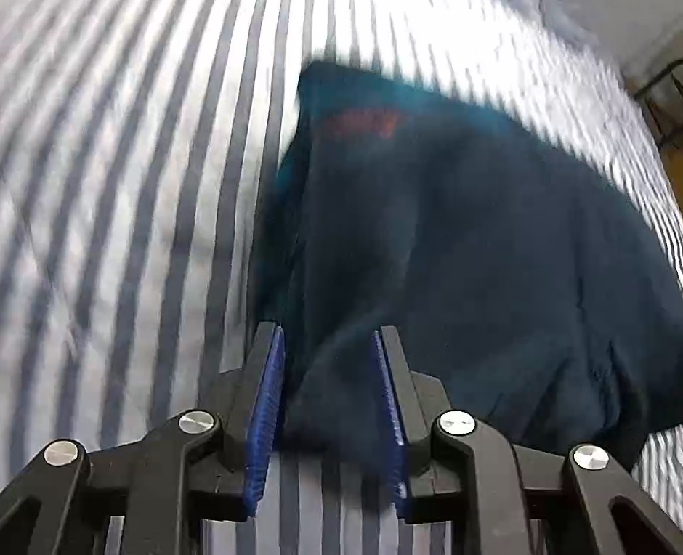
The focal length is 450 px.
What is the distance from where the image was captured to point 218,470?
0.074m

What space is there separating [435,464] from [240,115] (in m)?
0.248

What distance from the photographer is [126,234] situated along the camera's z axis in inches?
8.23

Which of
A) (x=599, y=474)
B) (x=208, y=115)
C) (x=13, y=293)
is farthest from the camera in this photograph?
(x=208, y=115)

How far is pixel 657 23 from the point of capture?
1565mm

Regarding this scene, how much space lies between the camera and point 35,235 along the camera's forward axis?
187mm

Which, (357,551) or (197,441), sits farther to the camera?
(357,551)

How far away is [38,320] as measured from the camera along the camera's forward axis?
0.177 m

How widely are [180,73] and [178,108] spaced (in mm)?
32

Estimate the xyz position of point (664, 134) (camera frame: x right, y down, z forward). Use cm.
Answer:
(160.6, -64.6, 170.2)

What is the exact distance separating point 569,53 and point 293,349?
2.263ft

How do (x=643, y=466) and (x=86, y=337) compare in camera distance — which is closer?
(x=86, y=337)

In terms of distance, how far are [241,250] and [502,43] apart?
0.450 m

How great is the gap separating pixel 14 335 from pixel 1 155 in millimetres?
103

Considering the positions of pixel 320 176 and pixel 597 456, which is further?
pixel 320 176

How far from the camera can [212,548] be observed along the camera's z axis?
0.174m

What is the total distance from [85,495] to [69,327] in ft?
0.473

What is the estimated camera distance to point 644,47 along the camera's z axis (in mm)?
1717

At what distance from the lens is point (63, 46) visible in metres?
0.228

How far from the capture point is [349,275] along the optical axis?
0.186 meters

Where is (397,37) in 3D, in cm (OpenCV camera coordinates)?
(5.4, -22.3, 37.5)

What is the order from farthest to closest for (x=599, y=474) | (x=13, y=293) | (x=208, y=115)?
(x=208, y=115), (x=13, y=293), (x=599, y=474)

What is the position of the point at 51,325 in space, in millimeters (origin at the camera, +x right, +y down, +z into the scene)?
(-135, 26, 179)
